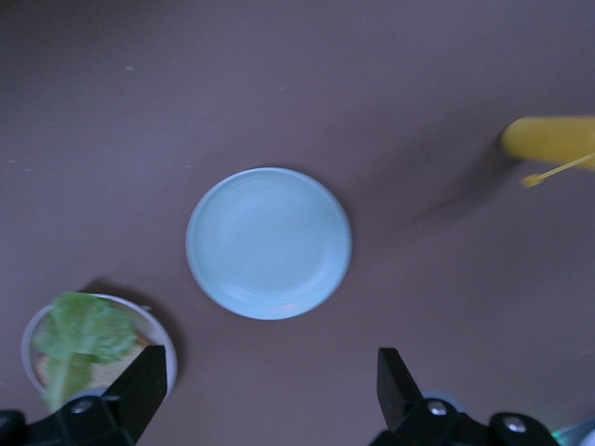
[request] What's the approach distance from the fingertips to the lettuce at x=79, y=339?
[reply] 284 millimetres or so.
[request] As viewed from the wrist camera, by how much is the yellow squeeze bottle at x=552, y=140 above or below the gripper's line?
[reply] 121 millimetres up in the wrist view.
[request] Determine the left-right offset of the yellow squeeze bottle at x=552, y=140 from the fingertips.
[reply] Something like 268 millimetres to the right.
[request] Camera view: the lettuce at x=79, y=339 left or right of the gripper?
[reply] The lettuce at x=79, y=339? left.
